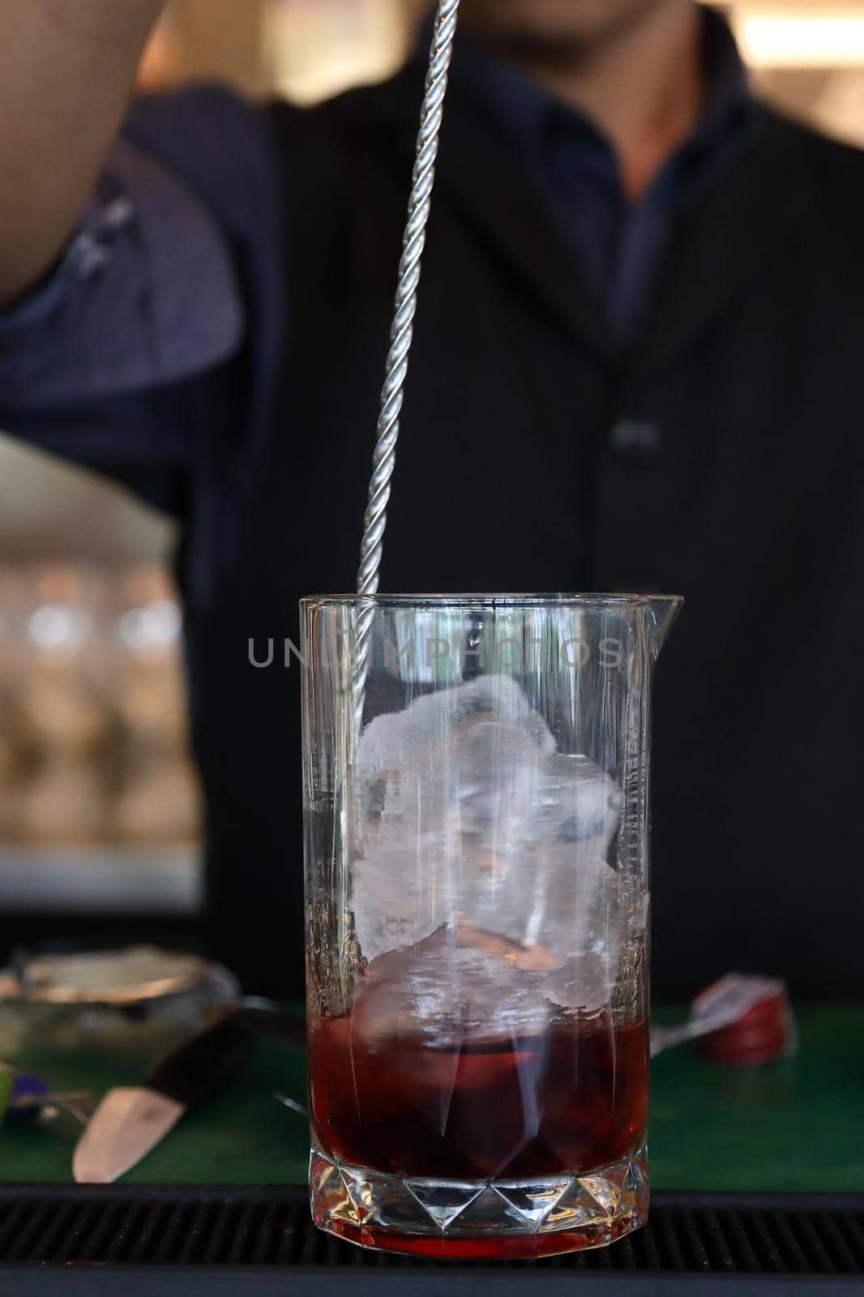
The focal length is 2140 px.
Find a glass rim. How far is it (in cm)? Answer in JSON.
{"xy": [489, 600], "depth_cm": 53.0}
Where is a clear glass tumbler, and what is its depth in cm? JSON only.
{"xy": [477, 918], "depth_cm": 52.6}
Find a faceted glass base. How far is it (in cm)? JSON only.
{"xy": [479, 1210], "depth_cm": 53.2}
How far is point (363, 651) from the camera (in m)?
0.538
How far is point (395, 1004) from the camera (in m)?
0.535
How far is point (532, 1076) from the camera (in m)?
0.534
